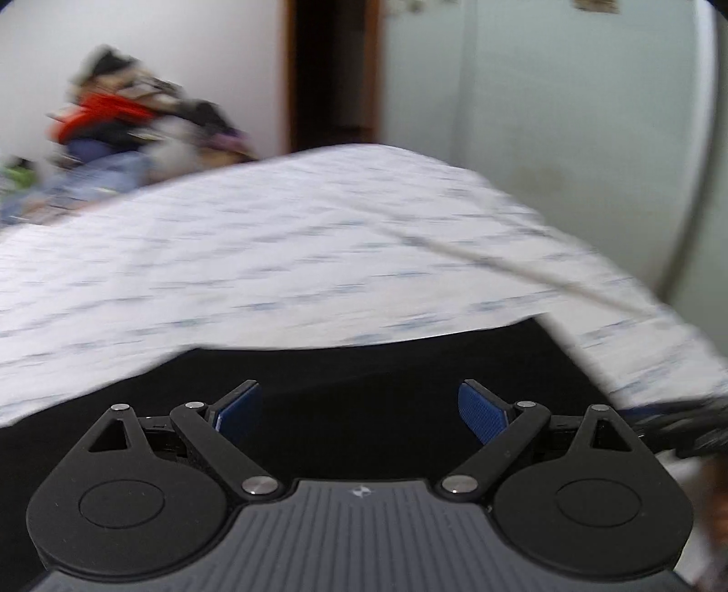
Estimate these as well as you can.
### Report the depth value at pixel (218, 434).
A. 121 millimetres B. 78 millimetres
B. 78 millimetres

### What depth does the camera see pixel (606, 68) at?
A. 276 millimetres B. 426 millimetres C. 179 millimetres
B. 426 millimetres

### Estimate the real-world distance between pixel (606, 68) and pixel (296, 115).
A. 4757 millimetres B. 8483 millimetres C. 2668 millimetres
C. 2668 millimetres

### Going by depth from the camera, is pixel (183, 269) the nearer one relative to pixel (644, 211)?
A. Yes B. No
A. Yes

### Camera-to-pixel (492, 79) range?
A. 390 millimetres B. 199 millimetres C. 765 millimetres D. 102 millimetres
C. 765 millimetres

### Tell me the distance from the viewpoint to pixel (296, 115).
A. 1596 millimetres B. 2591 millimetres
B. 2591 millimetres

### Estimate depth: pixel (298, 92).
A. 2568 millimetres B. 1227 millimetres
A. 2568 millimetres

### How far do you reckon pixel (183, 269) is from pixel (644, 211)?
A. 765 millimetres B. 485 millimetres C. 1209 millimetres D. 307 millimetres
A. 765 millimetres

